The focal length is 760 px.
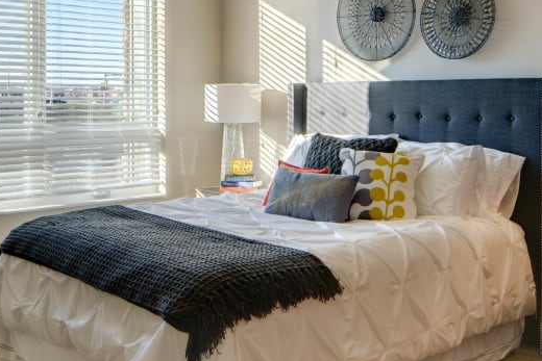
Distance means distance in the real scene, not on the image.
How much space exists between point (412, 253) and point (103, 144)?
2667mm

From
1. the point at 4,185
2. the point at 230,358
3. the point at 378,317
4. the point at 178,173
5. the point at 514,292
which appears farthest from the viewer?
the point at 178,173

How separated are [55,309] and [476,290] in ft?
5.70

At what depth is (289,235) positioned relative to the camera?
3041 mm

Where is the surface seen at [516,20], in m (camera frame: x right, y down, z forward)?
(1.22, -0.80, 3.80)

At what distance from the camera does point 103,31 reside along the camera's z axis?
16.3 feet

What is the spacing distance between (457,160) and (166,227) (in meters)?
1.43

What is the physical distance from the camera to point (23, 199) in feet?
15.2

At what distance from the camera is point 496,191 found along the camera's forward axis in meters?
3.59

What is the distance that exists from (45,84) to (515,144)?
2804mm

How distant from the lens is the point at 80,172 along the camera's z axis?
16.1ft

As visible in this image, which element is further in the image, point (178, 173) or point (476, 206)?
point (178, 173)

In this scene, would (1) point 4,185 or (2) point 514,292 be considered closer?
(2) point 514,292

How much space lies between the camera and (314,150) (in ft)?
12.9

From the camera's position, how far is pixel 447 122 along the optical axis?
3977 millimetres

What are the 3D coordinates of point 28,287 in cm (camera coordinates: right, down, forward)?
(-100, 44, 309)

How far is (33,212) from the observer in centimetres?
465

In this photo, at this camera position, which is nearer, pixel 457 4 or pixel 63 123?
pixel 457 4

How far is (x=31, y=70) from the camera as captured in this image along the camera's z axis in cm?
462

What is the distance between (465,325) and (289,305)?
1.03 metres

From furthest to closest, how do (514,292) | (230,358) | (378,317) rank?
(514,292), (378,317), (230,358)

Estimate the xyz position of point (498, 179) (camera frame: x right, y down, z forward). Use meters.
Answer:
(1.08, 0.00, 3.60)

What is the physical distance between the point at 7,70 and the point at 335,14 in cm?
201
